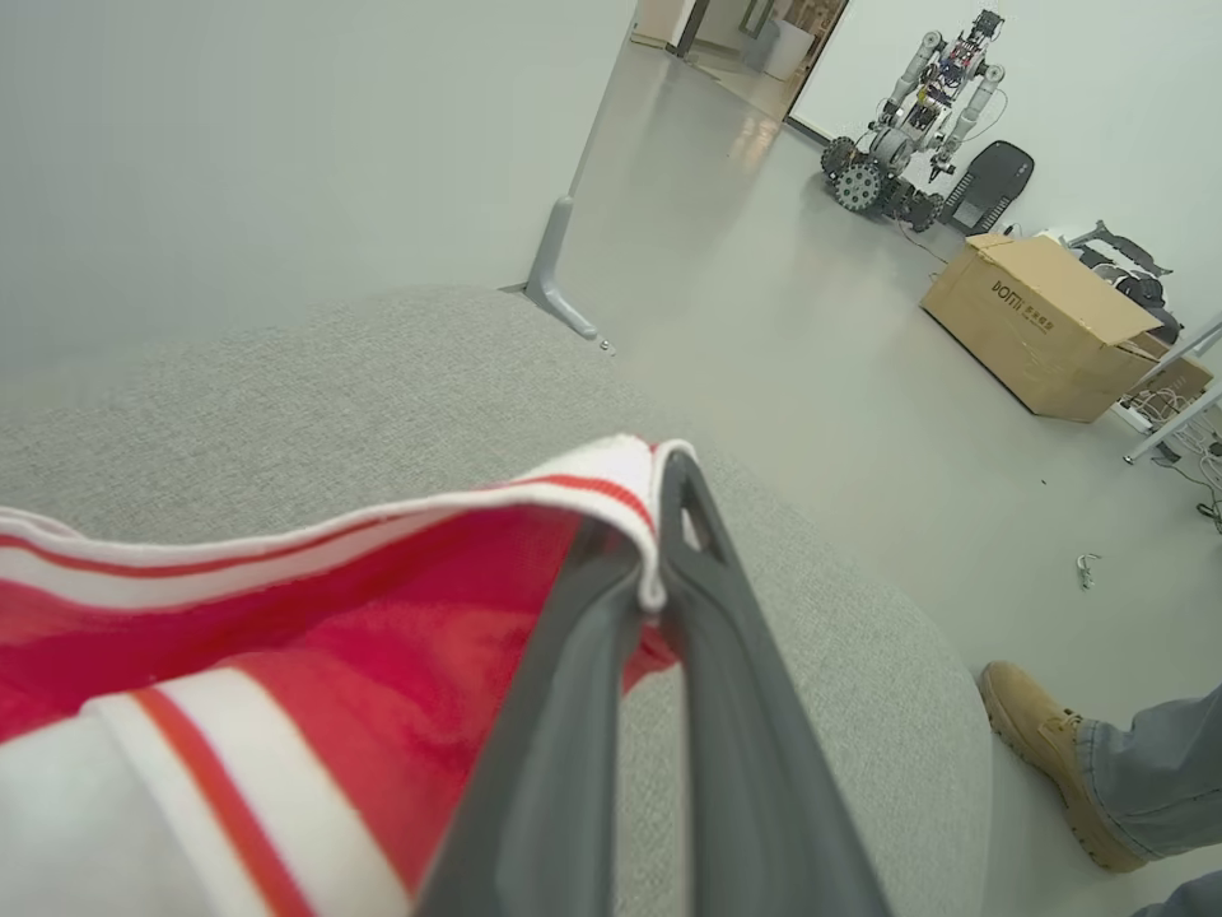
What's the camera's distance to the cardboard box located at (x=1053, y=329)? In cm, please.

171.1 centimetres

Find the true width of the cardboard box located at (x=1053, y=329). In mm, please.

415 millimetres

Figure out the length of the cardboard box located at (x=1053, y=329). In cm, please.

62.8 centimetres

